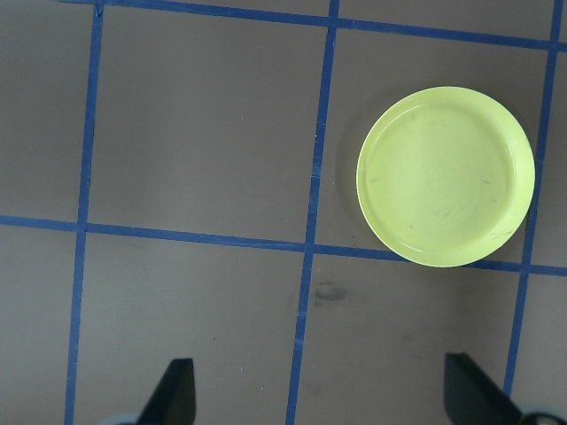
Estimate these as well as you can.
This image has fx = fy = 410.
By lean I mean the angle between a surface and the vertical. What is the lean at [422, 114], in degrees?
83°.
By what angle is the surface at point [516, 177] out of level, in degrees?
23°.
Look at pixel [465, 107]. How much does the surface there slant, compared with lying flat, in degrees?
29°.
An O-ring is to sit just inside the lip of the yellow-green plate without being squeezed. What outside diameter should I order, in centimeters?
17.5 centimetres.
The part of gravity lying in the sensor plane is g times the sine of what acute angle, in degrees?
4°.
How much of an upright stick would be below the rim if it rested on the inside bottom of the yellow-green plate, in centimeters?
1.2 centimetres.
